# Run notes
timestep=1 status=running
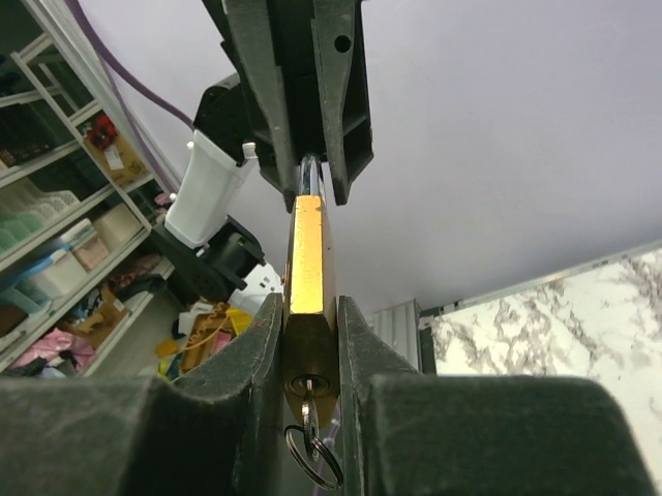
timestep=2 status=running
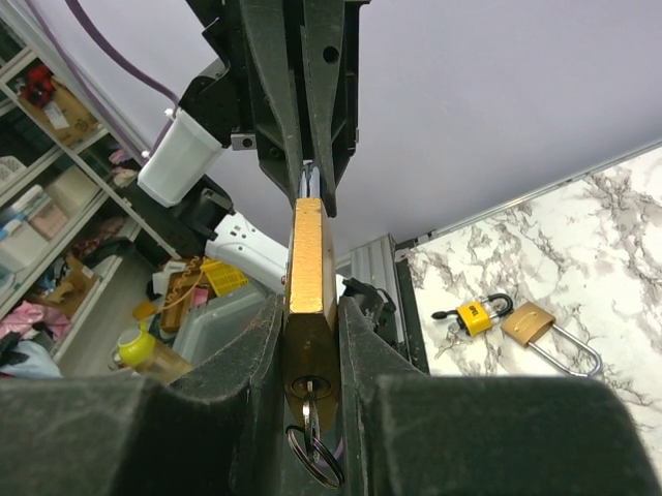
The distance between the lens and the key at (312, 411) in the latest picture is 11 centimetres.
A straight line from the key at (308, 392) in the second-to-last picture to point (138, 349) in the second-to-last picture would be 291 centimetres long.
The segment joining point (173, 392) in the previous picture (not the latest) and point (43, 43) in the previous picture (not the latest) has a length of 294 centimetres.
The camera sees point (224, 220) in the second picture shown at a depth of 55 centimetres.
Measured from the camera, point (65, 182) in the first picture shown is 239 centimetres away.
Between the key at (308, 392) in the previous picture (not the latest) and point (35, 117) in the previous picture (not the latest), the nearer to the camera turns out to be the key at (308, 392) in the previous picture (not the latest).
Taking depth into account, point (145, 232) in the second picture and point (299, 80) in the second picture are 272 centimetres apart.
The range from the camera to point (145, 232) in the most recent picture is 264 centimetres.
